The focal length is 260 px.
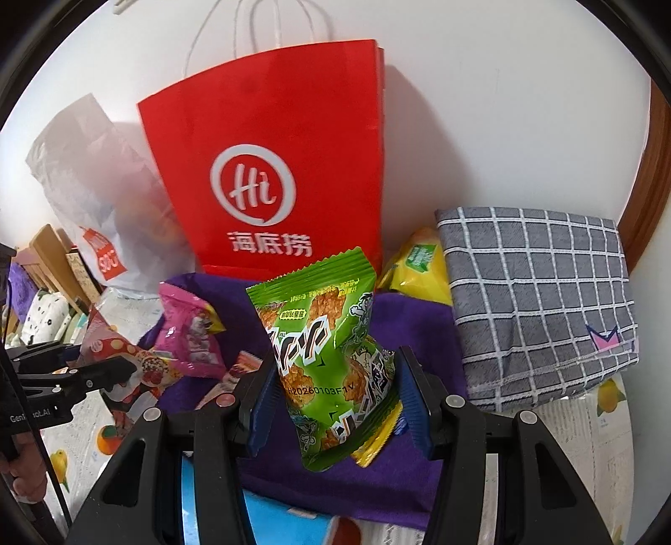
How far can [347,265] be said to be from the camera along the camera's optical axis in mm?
89

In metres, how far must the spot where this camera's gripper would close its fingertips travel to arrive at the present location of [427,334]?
0.142

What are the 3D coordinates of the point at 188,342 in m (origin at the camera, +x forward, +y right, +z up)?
(0.223, -0.153, -0.057)

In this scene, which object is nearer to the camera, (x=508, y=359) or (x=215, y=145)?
(x=215, y=145)

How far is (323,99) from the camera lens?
0.487 feet

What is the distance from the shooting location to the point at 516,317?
0.737ft

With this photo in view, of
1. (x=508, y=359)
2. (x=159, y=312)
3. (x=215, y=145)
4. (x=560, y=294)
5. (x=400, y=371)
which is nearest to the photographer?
(x=400, y=371)

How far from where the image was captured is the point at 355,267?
0.089 m

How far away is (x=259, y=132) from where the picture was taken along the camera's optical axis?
0.169 m

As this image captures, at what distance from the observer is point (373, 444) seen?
0.183 metres

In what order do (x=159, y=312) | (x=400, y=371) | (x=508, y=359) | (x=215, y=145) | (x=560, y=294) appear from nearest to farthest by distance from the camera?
(x=400, y=371)
(x=215, y=145)
(x=508, y=359)
(x=560, y=294)
(x=159, y=312)

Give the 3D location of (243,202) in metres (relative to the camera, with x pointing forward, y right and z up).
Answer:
(0.220, -0.092, 0.077)

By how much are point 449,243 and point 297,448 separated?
0.850 ft

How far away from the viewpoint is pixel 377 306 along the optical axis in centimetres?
27.1

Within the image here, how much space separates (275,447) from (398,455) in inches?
4.27

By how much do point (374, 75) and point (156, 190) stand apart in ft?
0.962

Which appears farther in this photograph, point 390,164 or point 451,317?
point 390,164

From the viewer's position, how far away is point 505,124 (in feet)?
0.711

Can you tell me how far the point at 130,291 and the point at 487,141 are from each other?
0.559 meters

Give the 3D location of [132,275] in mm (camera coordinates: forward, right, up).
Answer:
(272, -291, 14)

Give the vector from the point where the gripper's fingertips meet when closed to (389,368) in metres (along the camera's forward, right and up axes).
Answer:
(-0.025, 0.019, 0.001)

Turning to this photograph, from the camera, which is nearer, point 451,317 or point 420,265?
point 451,317

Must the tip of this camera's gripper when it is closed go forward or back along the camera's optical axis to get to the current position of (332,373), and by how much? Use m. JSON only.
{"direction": "back", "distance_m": 0.049}

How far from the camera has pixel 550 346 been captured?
0.206 metres

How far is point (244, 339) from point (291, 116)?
9.06 inches

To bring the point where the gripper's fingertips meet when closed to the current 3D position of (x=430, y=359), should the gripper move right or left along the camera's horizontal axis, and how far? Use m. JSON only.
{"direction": "right", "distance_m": 0.083}

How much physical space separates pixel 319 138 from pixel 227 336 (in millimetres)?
230
